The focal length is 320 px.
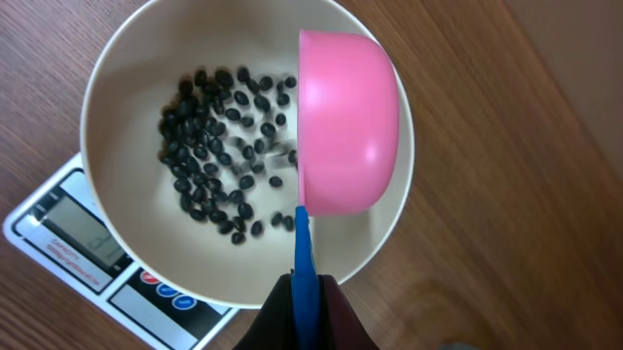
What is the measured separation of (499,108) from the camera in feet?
1.142

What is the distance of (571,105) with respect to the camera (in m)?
0.384

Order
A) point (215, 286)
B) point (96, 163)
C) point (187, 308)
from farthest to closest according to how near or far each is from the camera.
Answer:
point (187, 308) > point (215, 286) > point (96, 163)

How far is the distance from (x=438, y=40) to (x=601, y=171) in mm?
289

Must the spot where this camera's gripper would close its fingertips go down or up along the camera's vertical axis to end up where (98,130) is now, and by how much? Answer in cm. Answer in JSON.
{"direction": "up", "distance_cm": 5.5}

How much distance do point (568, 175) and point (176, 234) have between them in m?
0.445

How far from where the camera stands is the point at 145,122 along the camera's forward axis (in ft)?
0.591

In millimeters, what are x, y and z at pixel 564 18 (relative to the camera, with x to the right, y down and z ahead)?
(269, -163, 328)

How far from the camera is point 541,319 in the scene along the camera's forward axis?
36.5cm

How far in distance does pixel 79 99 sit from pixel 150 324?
0.544 feet

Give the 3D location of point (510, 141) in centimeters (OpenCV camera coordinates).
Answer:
(22.8, -3.7, 35.2)

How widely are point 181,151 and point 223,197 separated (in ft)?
0.131

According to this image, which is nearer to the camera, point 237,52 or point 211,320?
point 237,52

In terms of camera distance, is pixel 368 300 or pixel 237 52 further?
pixel 368 300

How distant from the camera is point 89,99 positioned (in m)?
0.132

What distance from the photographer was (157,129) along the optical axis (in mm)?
191

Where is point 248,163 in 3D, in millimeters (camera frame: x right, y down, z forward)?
(-41, -7, 217)

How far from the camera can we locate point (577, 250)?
387mm

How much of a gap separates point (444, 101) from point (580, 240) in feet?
0.858

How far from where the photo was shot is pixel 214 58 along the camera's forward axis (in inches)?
7.73

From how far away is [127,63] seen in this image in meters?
0.148

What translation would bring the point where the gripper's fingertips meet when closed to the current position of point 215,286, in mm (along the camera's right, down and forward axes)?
(-47, 22, 66)

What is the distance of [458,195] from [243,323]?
243 millimetres

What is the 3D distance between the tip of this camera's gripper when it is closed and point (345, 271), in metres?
0.083

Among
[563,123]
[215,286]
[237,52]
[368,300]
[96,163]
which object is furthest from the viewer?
[563,123]

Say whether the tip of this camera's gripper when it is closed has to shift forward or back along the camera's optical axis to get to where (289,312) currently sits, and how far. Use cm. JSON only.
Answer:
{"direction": "back", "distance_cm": 2.5}

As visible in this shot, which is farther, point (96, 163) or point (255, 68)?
point (255, 68)
